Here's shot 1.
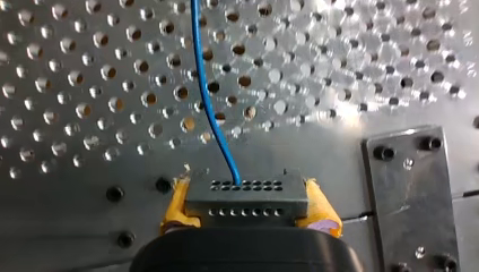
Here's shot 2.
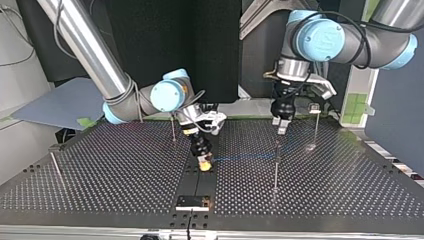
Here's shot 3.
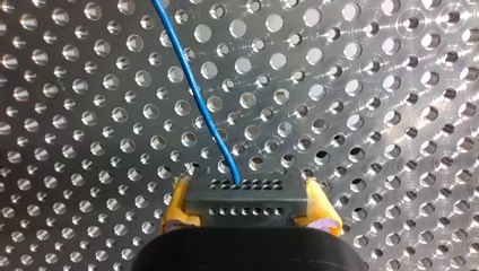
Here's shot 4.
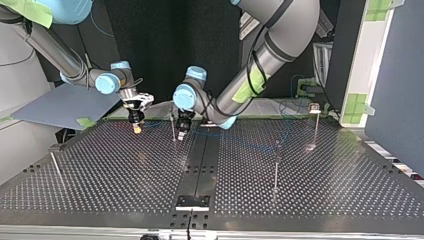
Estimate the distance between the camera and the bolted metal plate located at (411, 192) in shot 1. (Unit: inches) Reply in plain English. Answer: Relative to the camera, the bolted metal plate located at (411, 192) in shot 1 sits at a depth of 8.6 inches.
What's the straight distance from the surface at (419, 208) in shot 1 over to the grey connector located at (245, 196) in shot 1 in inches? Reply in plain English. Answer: Taking depth into account, the surface at (419, 208) in shot 1 and the grey connector located at (245, 196) in shot 1 are 6.2 inches apart.
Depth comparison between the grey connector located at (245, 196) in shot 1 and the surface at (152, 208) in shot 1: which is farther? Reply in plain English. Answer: Between the grey connector located at (245, 196) in shot 1 and the surface at (152, 208) in shot 1, the greater distance from the camera belongs to the surface at (152, 208) in shot 1.
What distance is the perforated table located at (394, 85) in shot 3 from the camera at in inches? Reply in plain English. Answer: The camera depth at the perforated table located at (394, 85) in shot 3 is 7.5 inches.
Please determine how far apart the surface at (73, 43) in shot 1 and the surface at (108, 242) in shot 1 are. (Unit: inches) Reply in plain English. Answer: The distance from the surface at (73, 43) in shot 1 to the surface at (108, 242) in shot 1 is 4.9 inches.
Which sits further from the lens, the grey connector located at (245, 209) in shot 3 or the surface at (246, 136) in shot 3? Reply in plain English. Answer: When the surface at (246, 136) in shot 3 and the grey connector located at (245, 209) in shot 3 are compared by camera distance, the farther is the surface at (246, 136) in shot 3.
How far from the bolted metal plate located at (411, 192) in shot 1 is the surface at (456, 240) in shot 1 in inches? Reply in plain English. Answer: The straight-line distance between the surface at (456, 240) in shot 1 and the bolted metal plate located at (411, 192) in shot 1 is 1.8 inches.
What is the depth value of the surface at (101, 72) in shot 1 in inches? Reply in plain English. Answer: The surface at (101, 72) in shot 1 is at a depth of 8.2 inches.
